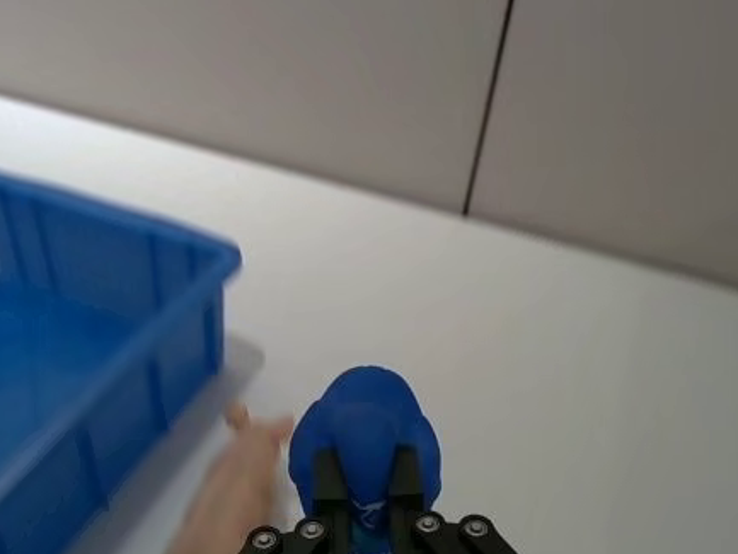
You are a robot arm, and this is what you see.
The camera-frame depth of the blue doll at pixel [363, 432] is 16.5 cm.
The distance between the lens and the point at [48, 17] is 56.6 cm.
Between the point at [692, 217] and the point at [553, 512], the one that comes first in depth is the point at [553, 512].
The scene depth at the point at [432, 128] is 50.7 cm.
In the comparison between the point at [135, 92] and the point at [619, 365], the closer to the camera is the point at [619, 365].
